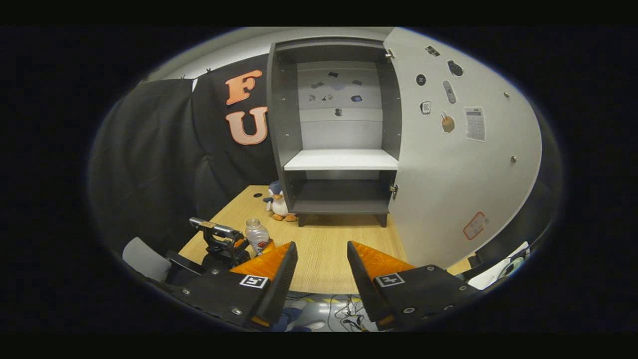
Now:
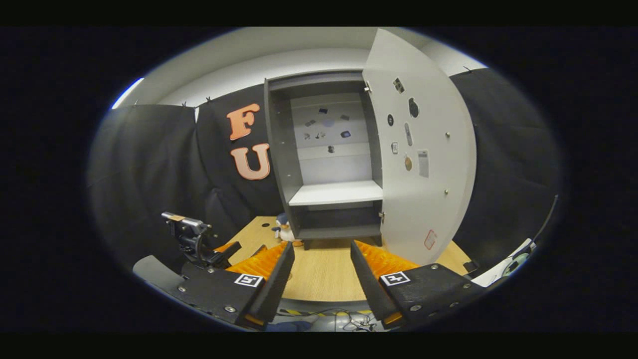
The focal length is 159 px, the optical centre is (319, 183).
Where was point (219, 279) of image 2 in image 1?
on the gripper
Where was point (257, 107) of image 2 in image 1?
[259, 73]
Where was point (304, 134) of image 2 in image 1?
[309, 95]
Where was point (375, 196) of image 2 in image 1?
[385, 166]
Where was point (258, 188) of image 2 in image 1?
[252, 154]
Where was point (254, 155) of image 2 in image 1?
[251, 118]
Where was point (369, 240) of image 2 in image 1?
[372, 219]
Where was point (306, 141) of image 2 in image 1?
[310, 102]
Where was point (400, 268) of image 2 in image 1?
on the gripper
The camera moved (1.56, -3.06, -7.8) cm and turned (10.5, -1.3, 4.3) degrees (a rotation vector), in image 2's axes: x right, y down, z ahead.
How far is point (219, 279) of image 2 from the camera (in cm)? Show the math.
Match in image 1: it moves with the camera, so can't triangulate
Depth by eye: about 6.0 cm
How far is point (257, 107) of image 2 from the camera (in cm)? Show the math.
Match in image 1: (259, 73)
Lens distortion: too large to triangulate
Depth by eye: about 80.7 cm
